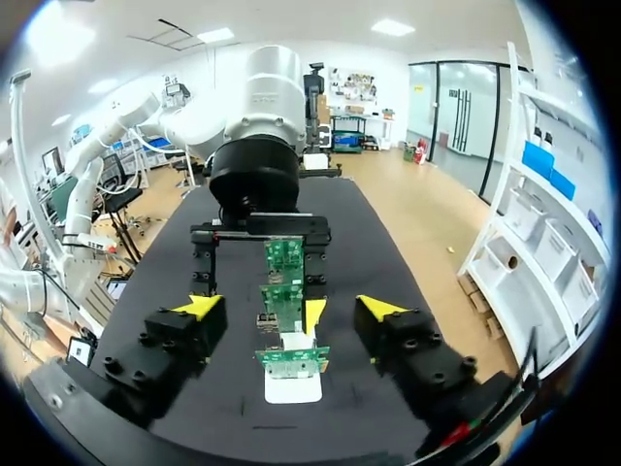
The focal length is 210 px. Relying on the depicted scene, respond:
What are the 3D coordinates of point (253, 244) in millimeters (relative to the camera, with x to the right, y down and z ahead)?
(-109, 44, 498)

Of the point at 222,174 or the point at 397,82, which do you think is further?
the point at 397,82

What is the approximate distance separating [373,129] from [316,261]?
4.550 m

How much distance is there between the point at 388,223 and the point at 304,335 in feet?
5.676

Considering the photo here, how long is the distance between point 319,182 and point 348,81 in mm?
3785

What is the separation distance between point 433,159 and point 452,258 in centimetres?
321.9

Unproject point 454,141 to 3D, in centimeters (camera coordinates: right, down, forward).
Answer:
(305.7, -166.6, 287.2)

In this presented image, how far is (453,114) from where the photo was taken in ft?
8.593

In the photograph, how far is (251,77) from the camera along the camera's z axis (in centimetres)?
19.0

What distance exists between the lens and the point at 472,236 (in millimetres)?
1549

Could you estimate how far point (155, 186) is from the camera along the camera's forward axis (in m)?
2.870

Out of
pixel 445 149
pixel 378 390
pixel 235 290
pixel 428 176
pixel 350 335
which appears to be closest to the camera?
pixel 378 390

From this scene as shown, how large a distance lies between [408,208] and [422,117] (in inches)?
117.15

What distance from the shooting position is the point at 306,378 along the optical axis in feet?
0.766

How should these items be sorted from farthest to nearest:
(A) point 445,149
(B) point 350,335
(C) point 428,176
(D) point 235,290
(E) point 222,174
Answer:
1. (A) point 445,149
2. (C) point 428,176
3. (D) point 235,290
4. (B) point 350,335
5. (E) point 222,174

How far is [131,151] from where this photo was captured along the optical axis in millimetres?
2785

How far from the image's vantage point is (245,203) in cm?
15.1

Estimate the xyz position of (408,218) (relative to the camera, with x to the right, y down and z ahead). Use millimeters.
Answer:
(1097, -76, 1838)

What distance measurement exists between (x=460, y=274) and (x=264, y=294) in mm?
1653

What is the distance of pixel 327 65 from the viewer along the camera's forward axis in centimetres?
303.0

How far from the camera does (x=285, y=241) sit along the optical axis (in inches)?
10.66

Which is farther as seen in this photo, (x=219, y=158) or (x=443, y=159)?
(x=443, y=159)

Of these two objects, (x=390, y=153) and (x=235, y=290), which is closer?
(x=235, y=290)
